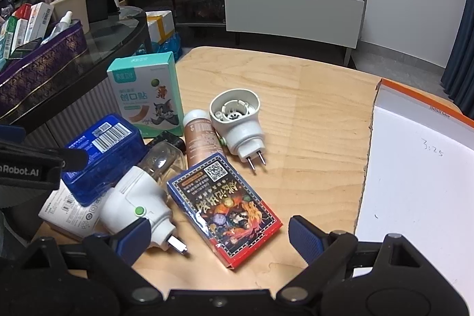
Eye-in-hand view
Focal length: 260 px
Any idea how wide the red-and-blue card box at 223,213 is? I need it in inches. -> 2.3
Next: overall length of the red-and-blue card box at 223,213. I need it in inches. -> 3.6
Need depth of the wooden desk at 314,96 from the camera. I need it in inches. -> 14.0
Tell me: the open orange-rimmed cardboard box at 424,165 or the red-and-blue card box at 223,213, which is nearer the camera? -> red-and-blue card box
